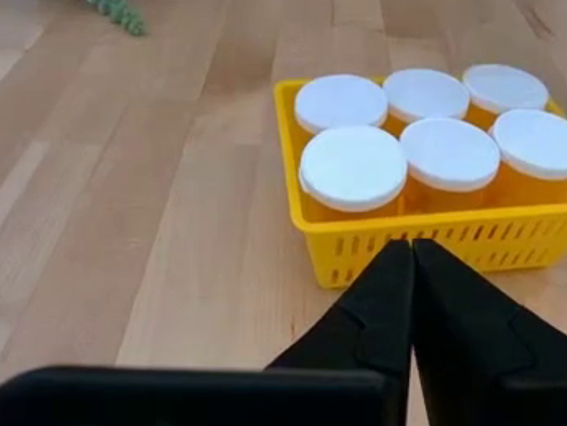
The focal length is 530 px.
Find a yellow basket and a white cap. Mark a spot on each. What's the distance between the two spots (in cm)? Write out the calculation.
Yellow basket: pixel (507, 239), depth ≈ 24.2 cm
White cap: pixel (352, 160), depth ≈ 22.7 cm
Offset across the image ≈ 7.9 cm
Depth offset = 24.2 - 22.7 = 1.5 cm
Total distance = √(offset across the image² + depth offset²) = √(7.9² + 1.5²) = 8.0 cm
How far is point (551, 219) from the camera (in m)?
0.234
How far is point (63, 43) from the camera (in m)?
0.420
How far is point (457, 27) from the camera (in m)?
0.494
